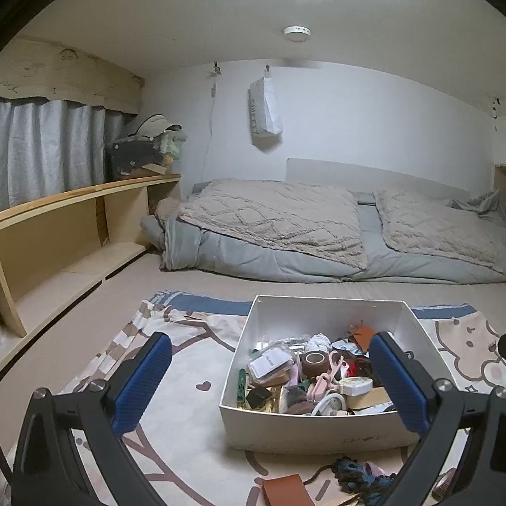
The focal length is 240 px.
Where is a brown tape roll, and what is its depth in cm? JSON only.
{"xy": [314, 362], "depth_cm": 33.5}
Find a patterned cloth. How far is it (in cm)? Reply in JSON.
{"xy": [180, 450], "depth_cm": 23.7}
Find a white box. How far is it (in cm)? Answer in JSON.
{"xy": [275, 318], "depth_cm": 46.3}
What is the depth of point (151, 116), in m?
0.866
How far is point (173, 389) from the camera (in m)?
0.339
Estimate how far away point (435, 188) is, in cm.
103.6
